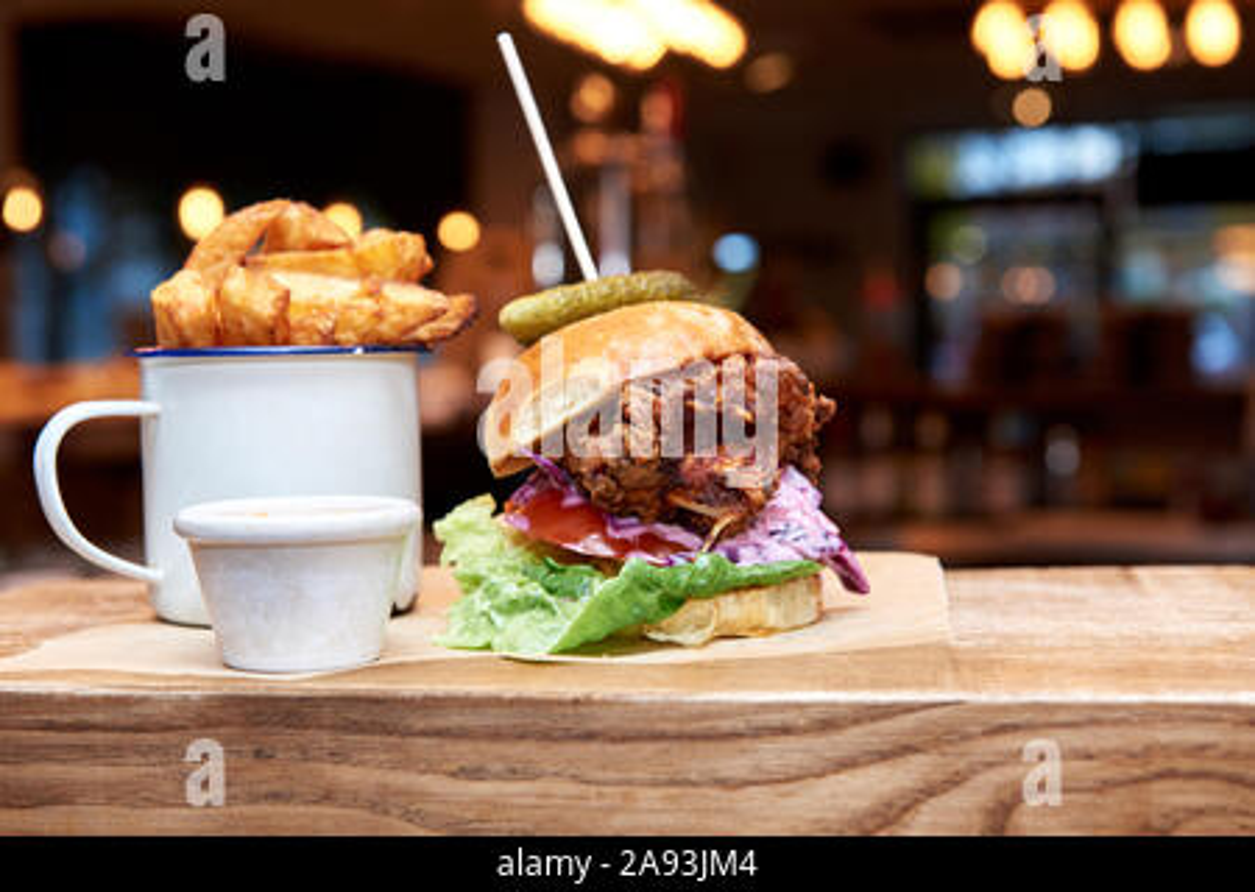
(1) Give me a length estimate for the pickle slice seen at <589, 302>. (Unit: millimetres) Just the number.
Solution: 59
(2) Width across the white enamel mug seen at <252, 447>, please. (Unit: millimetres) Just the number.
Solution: 98
